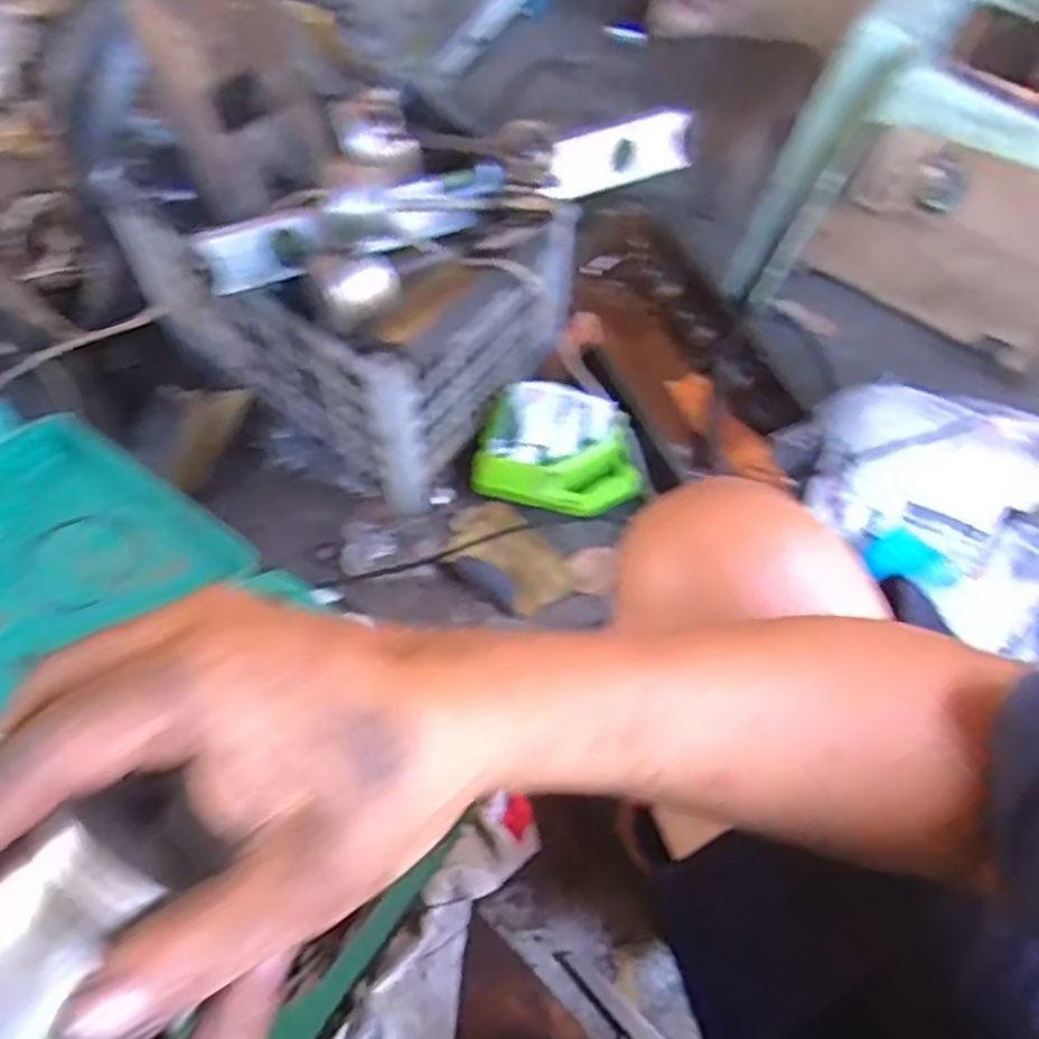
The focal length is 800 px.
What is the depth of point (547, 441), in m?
0.858
